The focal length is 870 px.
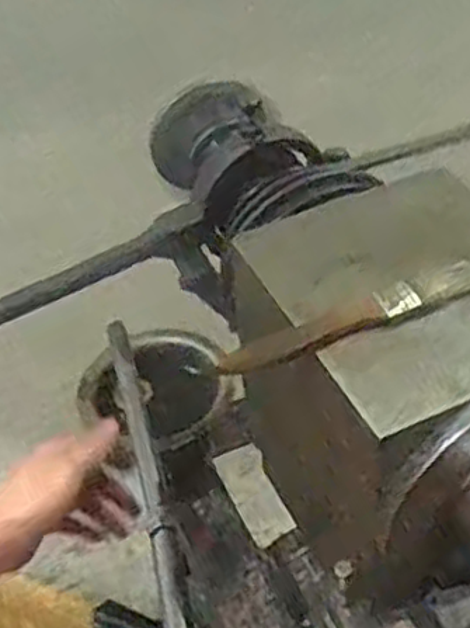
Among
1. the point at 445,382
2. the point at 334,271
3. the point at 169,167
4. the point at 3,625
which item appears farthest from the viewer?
the point at 3,625

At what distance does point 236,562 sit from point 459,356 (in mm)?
341

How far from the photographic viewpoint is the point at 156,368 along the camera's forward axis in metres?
0.807

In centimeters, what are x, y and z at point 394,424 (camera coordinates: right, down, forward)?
(7.7, 5.3, 42.3)

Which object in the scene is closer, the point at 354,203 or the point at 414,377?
the point at 414,377

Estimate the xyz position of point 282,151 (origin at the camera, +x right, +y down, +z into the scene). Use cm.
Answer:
(3.6, -12.3, 65.0)

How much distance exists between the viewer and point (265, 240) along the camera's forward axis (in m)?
0.525

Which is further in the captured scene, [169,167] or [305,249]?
[169,167]

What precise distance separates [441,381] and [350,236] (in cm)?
11.8

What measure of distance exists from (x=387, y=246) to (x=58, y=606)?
45.18 inches

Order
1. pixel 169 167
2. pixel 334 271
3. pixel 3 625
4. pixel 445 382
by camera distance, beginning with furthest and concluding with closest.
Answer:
1. pixel 3 625
2. pixel 169 167
3. pixel 334 271
4. pixel 445 382

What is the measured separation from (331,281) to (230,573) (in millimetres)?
315

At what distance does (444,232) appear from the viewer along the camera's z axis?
0.506m

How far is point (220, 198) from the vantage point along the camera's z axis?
66.3 centimetres

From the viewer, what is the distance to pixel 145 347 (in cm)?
80.9

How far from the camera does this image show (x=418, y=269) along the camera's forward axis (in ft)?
1.611

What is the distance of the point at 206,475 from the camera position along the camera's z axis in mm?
771

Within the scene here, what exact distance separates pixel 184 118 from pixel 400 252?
28.2 cm

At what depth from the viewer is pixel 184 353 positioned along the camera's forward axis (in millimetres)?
815

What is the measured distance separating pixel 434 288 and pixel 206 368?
1.244 ft

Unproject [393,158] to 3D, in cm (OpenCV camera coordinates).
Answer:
(11.8, -11.6, 63.9)

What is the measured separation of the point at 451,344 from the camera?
452mm

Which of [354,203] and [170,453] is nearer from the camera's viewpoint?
[354,203]
